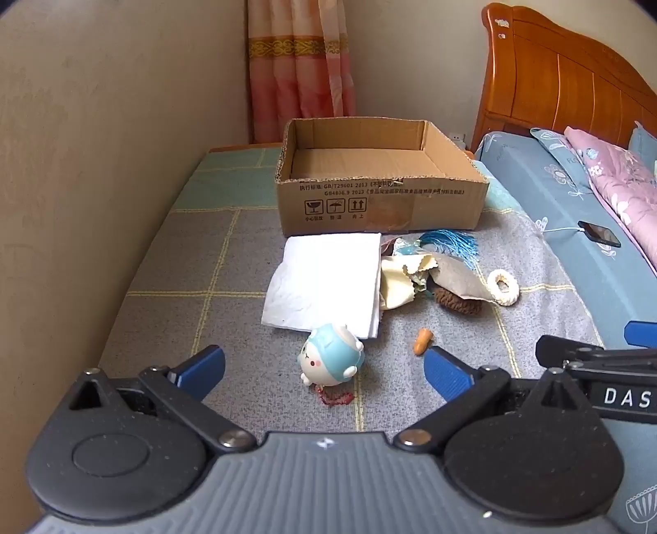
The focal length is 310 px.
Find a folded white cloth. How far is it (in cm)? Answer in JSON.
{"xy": [329, 284], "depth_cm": 28.0}
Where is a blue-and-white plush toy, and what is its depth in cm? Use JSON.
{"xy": [331, 360], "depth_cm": 21.3}
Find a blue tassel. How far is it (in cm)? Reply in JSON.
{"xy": [450, 242], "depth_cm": 35.9}
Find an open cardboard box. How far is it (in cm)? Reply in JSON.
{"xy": [382, 206], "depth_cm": 33.9}
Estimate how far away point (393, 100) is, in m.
1.180
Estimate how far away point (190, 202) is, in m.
0.429
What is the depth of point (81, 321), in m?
0.243
